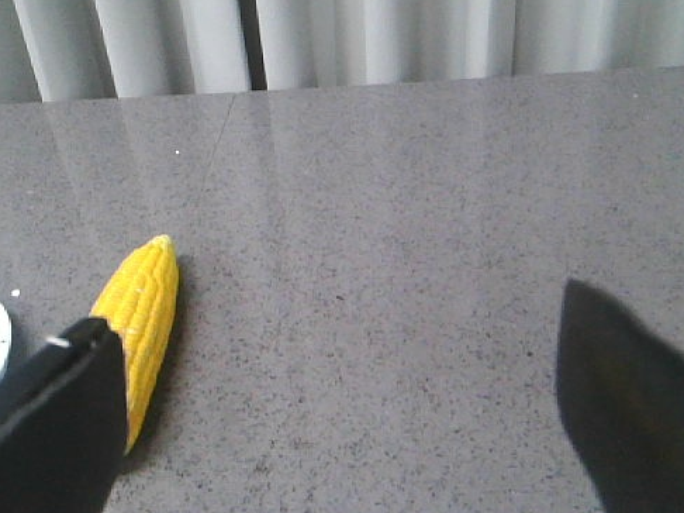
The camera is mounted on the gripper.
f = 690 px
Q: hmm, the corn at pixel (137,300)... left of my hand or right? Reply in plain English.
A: Horizontally, the corn at pixel (137,300) is offset from the gripper to the left.
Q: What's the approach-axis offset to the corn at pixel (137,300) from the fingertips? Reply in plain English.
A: Along where the gripper points, the separation between its tips and the corn at pixel (137,300) is 25.9cm.
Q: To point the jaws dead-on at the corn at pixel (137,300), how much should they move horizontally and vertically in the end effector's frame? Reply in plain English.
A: The alignment correction needed for the corn at pixel (137,300) in the gripper's own frame is 12.0cm left and 14.5cm down.
